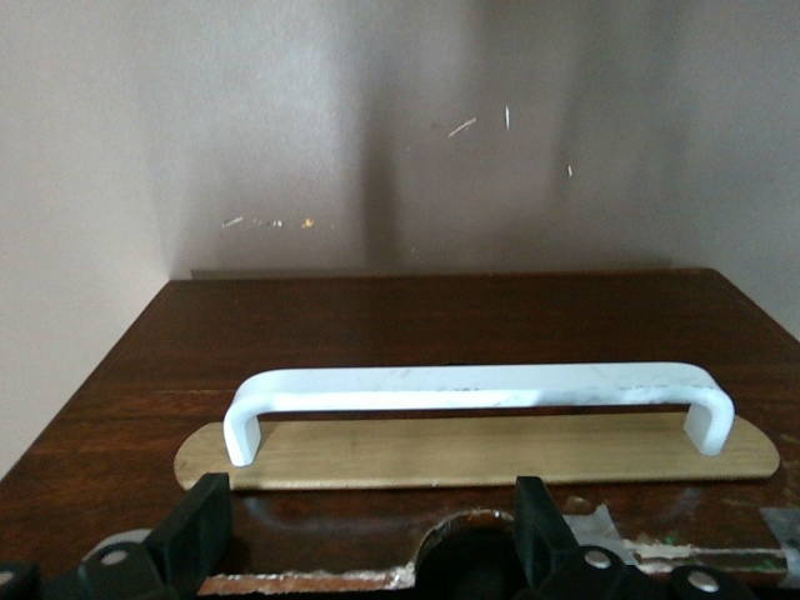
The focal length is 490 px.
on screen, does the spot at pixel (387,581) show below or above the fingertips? below
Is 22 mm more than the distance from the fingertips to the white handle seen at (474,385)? nope
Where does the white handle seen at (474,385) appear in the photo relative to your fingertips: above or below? above
